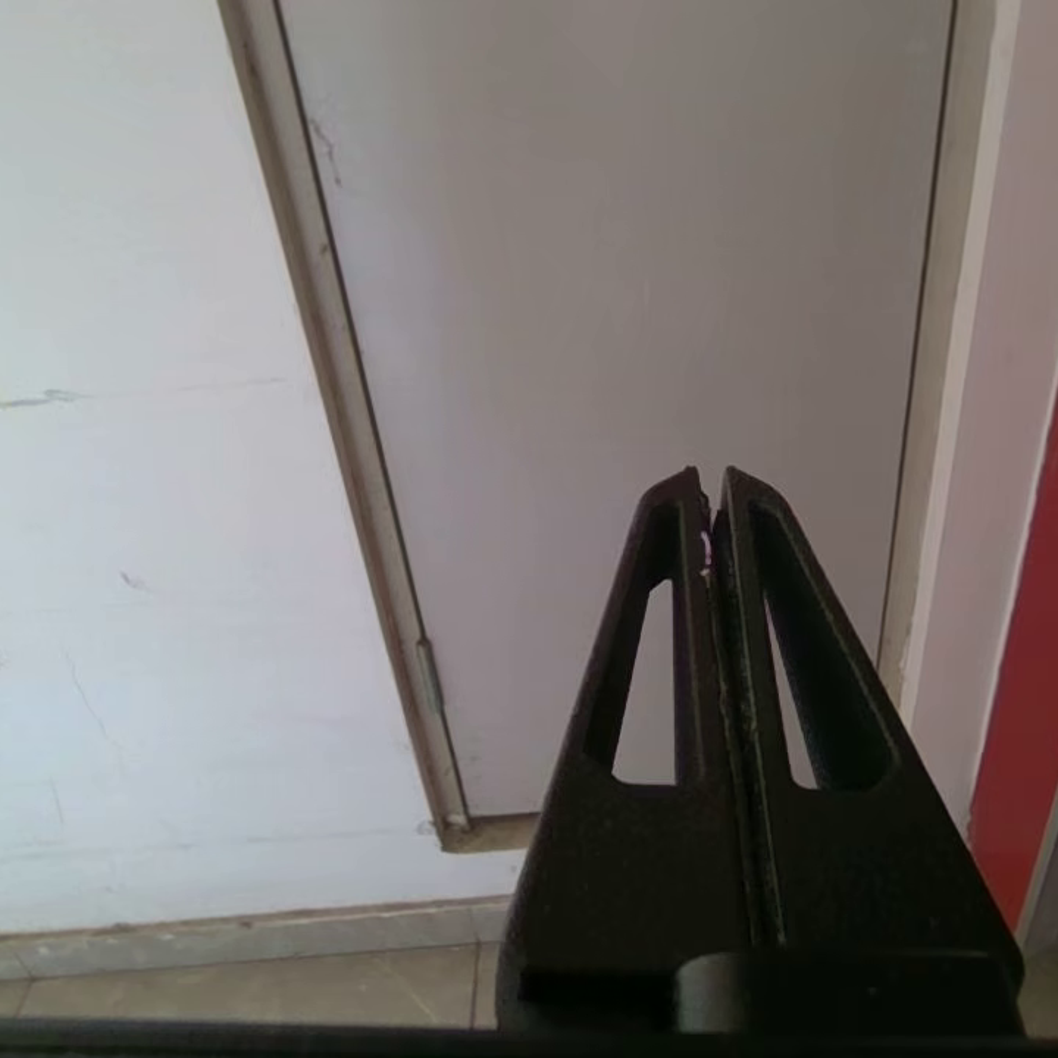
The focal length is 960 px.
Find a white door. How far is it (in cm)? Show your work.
Position in the image: (625, 294)
Edge pixels: (375, 407), (907, 407)
Span in pixels = 907 - 375 = 532 px
Actual span ~ 49.5 cm
Depth = focal length * actual span / span in pixels = 960 * 49.5 / 532 = 89.3 cm
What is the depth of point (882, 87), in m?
0.74
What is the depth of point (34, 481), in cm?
89.5
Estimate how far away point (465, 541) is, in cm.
97.5
